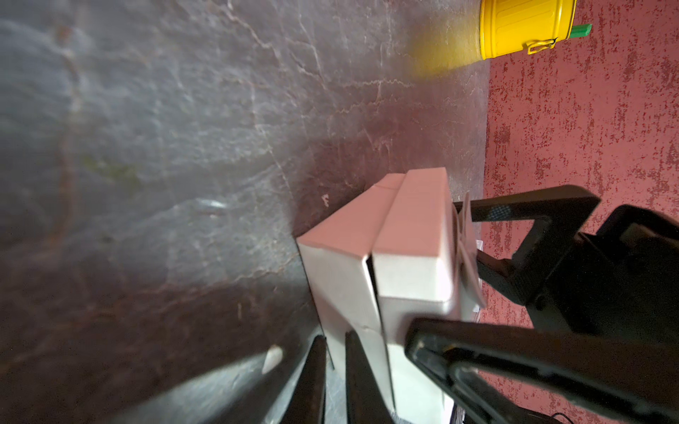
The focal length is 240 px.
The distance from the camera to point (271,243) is 8 cm.
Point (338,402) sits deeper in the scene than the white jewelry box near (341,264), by 4 cm.
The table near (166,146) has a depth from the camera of 6 cm.
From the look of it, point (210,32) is 6 cm from the camera.
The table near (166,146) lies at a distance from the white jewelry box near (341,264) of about 6 cm.
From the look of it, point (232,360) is 7 cm from the camera.
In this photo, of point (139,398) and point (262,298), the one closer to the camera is point (139,398).
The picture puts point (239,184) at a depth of 7 cm.
